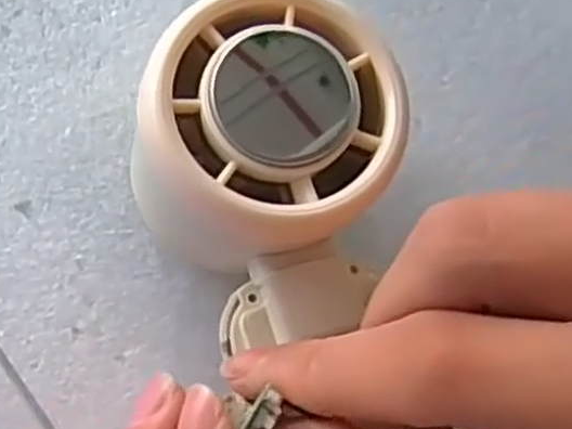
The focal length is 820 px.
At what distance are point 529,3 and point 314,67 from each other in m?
0.101

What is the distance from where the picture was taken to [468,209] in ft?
0.484

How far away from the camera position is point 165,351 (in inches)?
8.27

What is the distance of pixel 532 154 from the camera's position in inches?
9.46

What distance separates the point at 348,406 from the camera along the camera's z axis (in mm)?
152

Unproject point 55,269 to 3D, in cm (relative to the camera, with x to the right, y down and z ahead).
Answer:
(-6.0, 1.4, 20.7)

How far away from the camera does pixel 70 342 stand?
0.205 metres

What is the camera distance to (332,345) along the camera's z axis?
0.515ft

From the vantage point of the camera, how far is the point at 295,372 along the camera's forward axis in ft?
0.523

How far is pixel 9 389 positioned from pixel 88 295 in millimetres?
31

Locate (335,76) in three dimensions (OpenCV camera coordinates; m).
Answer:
(0.009, -0.029, 0.174)

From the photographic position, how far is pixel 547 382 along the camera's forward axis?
137 millimetres

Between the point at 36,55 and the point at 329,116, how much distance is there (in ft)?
0.301

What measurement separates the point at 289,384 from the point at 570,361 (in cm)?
4.9

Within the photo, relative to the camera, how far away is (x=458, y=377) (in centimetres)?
14.0

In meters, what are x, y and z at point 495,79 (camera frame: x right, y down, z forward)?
(0.056, -0.038, 0.240)

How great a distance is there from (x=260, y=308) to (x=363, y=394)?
0.039 meters
